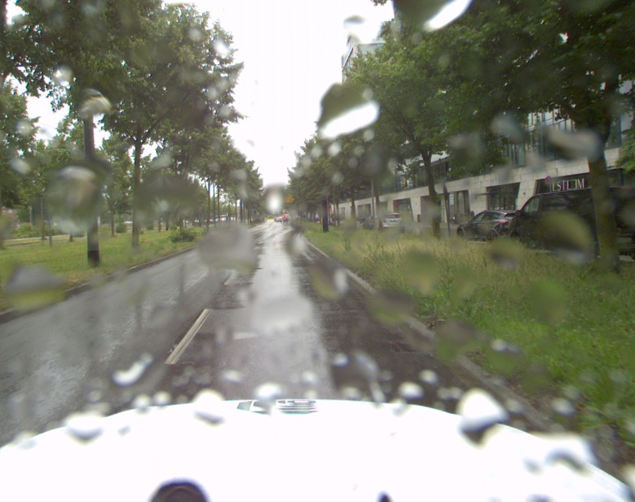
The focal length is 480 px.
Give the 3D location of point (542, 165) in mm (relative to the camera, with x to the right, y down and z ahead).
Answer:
(15965, -6151, 36360)

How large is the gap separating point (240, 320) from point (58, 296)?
410cm

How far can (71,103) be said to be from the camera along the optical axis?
37.3 ft

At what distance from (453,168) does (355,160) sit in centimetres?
1478

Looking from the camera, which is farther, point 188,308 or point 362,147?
point 362,147

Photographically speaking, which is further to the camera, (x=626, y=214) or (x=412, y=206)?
(x=412, y=206)

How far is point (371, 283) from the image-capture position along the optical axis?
10.3 metres

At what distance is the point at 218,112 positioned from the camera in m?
18.7

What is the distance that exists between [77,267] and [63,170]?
26.1m

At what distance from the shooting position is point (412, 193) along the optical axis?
6911 centimetres

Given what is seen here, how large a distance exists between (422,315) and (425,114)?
23.8 feet

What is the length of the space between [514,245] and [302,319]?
814 centimetres

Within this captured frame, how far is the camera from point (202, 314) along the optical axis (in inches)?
302

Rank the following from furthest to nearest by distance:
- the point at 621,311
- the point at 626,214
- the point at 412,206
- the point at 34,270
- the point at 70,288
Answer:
1. the point at 412,206
2. the point at 34,270
3. the point at 626,214
4. the point at 70,288
5. the point at 621,311

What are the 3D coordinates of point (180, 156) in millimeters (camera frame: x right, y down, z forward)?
(-7922, -5314, 26490)

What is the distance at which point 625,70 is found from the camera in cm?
822

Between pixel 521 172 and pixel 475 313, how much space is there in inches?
1448

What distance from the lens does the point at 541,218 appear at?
15.0 m

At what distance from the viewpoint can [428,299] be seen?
7219 mm

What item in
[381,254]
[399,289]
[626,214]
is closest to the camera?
[399,289]

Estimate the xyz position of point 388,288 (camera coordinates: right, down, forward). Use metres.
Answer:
(1.29, 0.69, 9.39)

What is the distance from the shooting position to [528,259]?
38.2 ft

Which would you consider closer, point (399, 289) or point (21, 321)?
point (21, 321)
